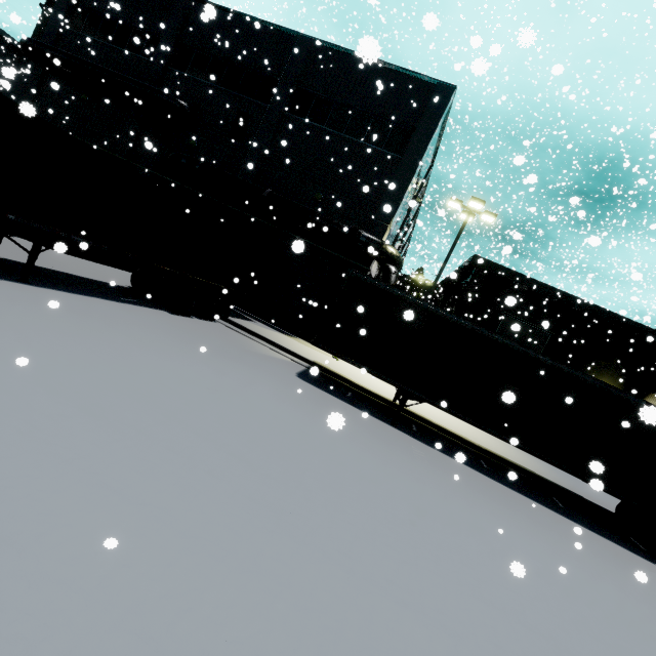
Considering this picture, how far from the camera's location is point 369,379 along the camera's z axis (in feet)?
50.2

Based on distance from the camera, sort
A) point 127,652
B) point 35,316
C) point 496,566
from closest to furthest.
point 127,652
point 496,566
point 35,316

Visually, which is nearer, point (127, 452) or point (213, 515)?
point (213, 515)

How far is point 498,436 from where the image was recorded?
32.6 ft

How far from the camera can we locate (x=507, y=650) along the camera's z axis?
3.73 meters

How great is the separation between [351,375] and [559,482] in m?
8.96

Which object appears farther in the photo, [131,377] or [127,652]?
[131,377]

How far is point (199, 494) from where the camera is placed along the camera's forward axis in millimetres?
3861

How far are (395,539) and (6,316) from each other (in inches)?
299

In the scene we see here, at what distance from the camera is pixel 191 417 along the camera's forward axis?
5438 mm

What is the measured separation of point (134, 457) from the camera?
13.0 feet

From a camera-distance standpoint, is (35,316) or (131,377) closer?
(131,377)

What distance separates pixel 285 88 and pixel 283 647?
22.0 meters

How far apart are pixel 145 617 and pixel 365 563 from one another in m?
2.52

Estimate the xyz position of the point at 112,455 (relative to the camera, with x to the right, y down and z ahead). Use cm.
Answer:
(-252, 149, 383)

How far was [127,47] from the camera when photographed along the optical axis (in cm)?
1997

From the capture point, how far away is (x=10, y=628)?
2.05 meters

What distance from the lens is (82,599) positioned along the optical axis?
7.79 ft

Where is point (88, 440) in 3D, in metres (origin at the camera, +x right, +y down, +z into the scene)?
(-2.85, 1.34, 3.90)

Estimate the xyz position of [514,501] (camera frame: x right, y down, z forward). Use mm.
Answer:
(5029, 4697, 8867)

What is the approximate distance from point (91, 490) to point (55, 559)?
2.63 feet

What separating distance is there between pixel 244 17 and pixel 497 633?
26.6 m

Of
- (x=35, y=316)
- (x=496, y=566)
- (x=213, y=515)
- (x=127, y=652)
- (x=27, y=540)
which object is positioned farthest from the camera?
(x=35, y=316)
